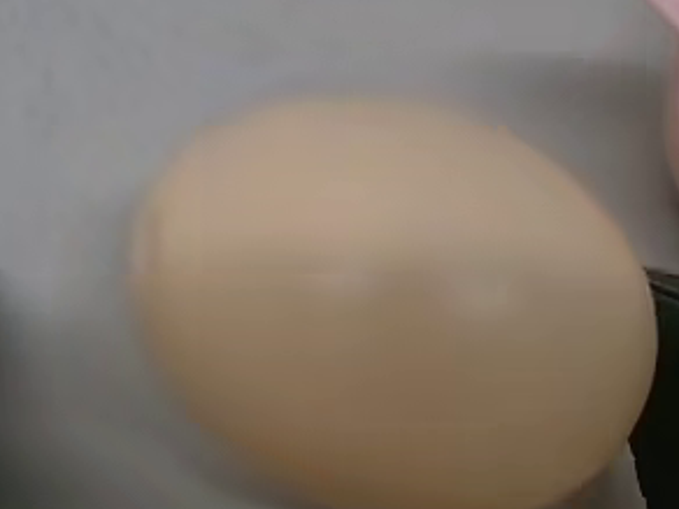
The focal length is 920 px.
What's the length of the vector from the pale orange-tan loose egg located at column 391, row 300 to point column 510, row 370? Use mm. approx 11mm
Based on this photo, what's the distance between point column 266, row 247 and point column 196, row 249? Use mm. It comes to 6mm.
Determine whether the pale orange-tan loose egg located at column 391, row 300 is positioned at a distance of less than 100mm from the camera. Answer yes or no. yes
How far is point column 266, row 247 from me, looking through this camera? Use mm. That's 78mm.
distance camera point column 196, row 249
Use mm. The camera is 80mm from point column 196, row 249.
depth of point column 249, row 52
Use mm. It's about 122mm away.
Say whether point column 347, row 410 sits closer to the lens than point column 8, row 340 does. Answer yes or no. yes
